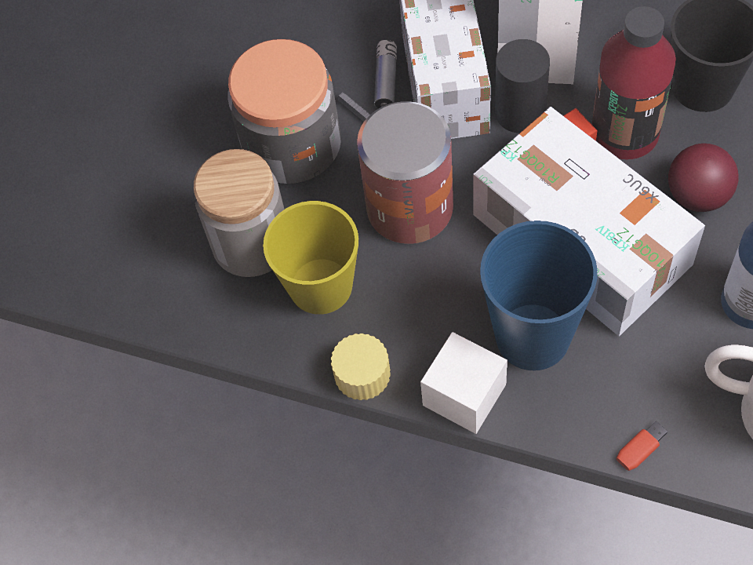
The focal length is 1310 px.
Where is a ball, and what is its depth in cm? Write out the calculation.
Pixel: (703, 177)
Endpoints: (678, 202), (727, 153)
Span in pixels = √((727 - 678)² + (202 - 153)²) = 69 px
Real span ≈ 5.5 cm
Depth = focal length · real span / span in pixels = 1310 · 5.5 / 69 = 104.4 cm
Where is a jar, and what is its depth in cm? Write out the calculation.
Pixel: (237, 209)
Endpoints: (203, 227), (281, 198)
Span in pixels = √((281 - 203)² + (227 - 198)²) = 83 px
Real span ≈ 6.6 cm
Depth = focal length · real span / span in pixels = 1310 · 6.6 / 83 = 104.2 cm
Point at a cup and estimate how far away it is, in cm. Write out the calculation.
Pixel: (313, 254)
Endpoints: (288, 208), (348, 298)
Span in pixels = √((348 - 288)² + (298 - 208)²) = 108 px
Real span ≈ 8.9 cm
Depth = focal length · real span / span in pixels = 1310 · 8.9 / 108 = 108.0 cm
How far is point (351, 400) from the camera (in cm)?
105.0
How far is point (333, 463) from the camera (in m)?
1.868
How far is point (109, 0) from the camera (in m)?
1.258
